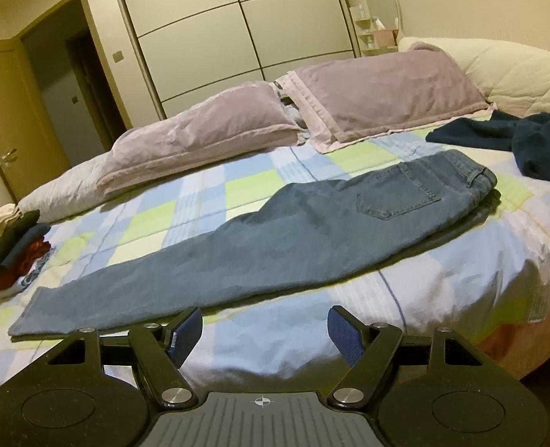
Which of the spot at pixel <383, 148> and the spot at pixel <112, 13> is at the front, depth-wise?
Should be the spot at pixel <383, 148>.

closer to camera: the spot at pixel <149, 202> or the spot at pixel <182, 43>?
It looks like the spot at pixel <149, 202> is nearer.

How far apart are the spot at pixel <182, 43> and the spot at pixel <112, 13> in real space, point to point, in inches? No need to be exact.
The distance is about 25 in.

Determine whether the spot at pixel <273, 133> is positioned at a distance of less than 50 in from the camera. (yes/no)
yes

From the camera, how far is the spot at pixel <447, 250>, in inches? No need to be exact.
Looks like 13 in.

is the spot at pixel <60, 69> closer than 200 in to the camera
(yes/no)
yes

